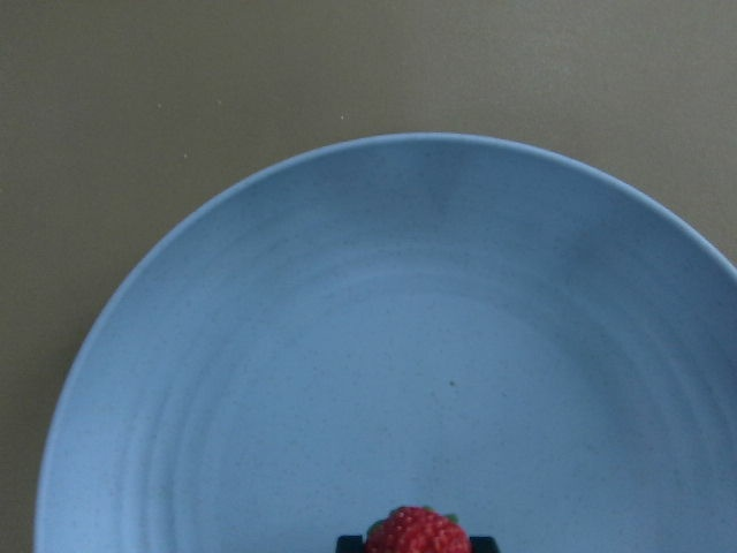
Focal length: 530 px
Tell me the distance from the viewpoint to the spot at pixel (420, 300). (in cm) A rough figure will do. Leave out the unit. 18
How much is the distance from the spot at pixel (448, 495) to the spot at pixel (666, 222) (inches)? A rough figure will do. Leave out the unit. 4
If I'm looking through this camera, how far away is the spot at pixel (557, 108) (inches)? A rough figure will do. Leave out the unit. 7
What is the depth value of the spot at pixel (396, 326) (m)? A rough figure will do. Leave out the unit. 0.18
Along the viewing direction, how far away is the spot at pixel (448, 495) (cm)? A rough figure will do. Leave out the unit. 17
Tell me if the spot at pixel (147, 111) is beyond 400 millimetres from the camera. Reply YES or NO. NO
